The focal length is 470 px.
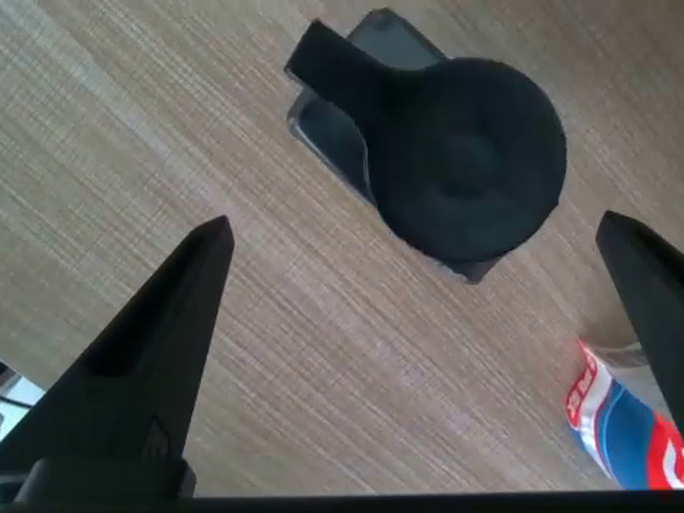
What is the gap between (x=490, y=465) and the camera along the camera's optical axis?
0.776ft

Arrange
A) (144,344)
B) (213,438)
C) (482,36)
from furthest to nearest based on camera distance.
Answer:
(213,438) > (482,36) > (144,344)

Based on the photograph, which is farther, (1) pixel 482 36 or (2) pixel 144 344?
(1) pixel 482 36

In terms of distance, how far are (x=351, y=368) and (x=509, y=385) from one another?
0.078 m

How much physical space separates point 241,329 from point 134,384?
0.143 meters

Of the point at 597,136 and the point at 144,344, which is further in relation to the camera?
the point at 597,136

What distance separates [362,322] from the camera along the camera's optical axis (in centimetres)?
21.6

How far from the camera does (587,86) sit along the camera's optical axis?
18.9cm

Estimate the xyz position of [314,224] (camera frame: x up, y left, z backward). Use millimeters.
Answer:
(14, 11, -205)

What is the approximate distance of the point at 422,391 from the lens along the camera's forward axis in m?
0.225

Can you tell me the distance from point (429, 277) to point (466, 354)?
1.70 inches

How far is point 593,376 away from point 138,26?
0.252 metres

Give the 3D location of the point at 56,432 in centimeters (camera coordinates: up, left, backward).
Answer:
(-2.5, 4.0, -6.8)

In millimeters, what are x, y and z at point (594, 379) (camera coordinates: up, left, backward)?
(-60, -123, -217)

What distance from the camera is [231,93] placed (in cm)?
19.2

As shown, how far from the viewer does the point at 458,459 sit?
236mm

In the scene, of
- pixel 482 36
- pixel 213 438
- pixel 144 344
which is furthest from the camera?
pixel 213 438

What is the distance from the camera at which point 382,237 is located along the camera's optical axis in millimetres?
206

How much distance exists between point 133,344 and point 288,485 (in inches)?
7.35

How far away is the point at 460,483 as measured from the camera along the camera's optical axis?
24.0cm

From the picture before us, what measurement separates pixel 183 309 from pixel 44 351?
0.548 feet

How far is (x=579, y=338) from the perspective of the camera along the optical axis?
216 mm

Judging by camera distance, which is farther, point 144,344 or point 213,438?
point 213,438
